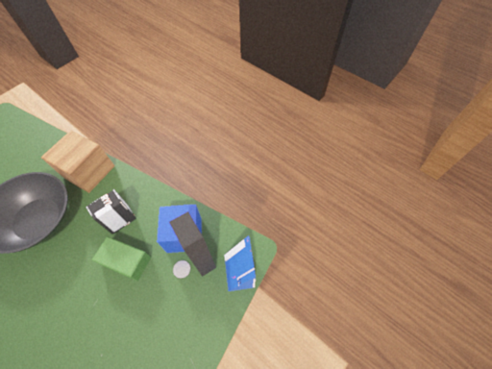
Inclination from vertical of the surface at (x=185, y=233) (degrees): 90
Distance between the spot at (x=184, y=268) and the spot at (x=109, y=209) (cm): 12.4
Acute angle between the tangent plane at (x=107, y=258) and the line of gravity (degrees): 90
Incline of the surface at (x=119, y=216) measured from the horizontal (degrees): 90
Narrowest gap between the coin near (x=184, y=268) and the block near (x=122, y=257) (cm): 3.5
